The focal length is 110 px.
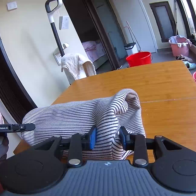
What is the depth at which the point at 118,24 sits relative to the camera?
2162 millimetres

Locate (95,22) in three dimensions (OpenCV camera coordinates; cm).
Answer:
(-6.0, -123.8, 154.8)

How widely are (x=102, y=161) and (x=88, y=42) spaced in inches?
91.88

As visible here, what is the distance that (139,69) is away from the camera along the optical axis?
43.3cm

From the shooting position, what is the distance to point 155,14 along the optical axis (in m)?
1.669

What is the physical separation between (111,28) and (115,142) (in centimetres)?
267.9

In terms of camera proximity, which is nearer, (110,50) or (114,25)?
(110,50)

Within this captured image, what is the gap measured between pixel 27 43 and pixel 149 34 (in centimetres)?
236.5

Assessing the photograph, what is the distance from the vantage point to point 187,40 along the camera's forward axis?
4.319 feet

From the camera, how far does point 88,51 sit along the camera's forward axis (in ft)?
6.954

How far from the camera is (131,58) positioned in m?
1.392

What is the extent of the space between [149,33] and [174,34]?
568 mm

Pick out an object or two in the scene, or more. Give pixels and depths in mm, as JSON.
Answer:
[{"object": "wooden table", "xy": [159, 84], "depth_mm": 296}]

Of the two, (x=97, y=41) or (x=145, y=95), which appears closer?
(x=145, y=95)

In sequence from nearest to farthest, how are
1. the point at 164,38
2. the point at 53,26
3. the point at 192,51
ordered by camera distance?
the point at 53,26 → the point at 192,51 → the point at 164,38

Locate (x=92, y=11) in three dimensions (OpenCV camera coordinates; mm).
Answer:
(-127, -1435, 1453)

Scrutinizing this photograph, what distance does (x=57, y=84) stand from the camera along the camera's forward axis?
2.848 feet

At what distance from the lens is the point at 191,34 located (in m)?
1.395
